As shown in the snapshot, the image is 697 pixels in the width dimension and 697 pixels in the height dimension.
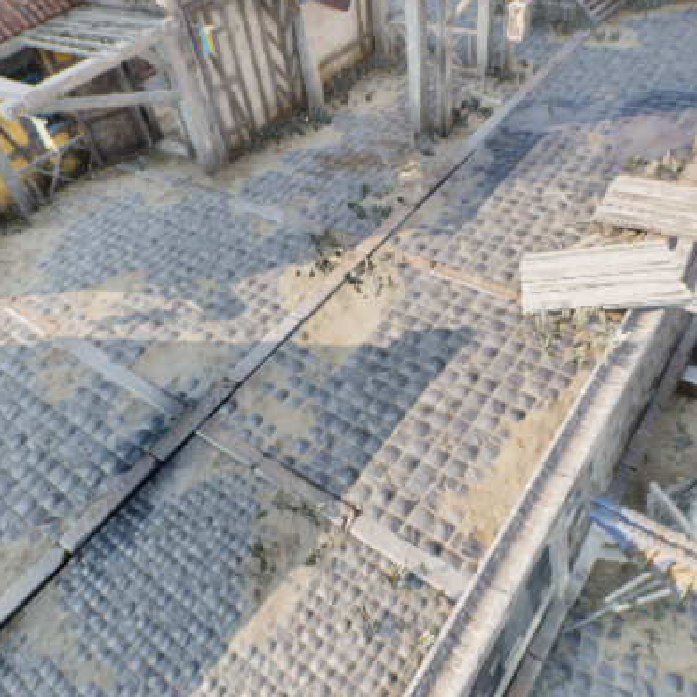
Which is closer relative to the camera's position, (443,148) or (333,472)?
(333,472)

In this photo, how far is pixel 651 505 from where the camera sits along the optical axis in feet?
26.2

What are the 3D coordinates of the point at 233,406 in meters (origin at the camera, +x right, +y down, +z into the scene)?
(-1.55, 0.79, 7.60)

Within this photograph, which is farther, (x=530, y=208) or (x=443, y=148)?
(x=443, y=148)

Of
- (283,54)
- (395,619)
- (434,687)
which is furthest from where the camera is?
(283,54)

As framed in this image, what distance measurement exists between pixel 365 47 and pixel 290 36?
2808mm

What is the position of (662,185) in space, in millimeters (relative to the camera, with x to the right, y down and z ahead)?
(4939, -2550, 9179)

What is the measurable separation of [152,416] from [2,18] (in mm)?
8183

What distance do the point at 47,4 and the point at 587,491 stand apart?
12639mm

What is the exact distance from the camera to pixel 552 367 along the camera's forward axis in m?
7.37

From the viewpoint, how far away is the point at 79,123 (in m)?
12.0

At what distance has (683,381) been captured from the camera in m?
10.5

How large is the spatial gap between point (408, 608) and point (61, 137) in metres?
11.7

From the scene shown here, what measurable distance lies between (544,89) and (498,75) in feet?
3.96

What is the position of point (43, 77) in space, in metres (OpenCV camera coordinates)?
(-6.10, -5.40, 11.35)

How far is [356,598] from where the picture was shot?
5727mm

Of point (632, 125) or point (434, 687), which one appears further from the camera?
point (632, 125)

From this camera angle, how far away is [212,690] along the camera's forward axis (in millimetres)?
5305

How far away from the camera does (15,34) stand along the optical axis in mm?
10297

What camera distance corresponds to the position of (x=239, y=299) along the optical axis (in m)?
9.08

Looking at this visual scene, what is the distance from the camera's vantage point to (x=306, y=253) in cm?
966

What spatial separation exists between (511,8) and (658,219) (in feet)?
13.6

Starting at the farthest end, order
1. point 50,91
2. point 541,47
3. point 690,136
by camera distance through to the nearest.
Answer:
point 541,47, point 690,136, point 50,91
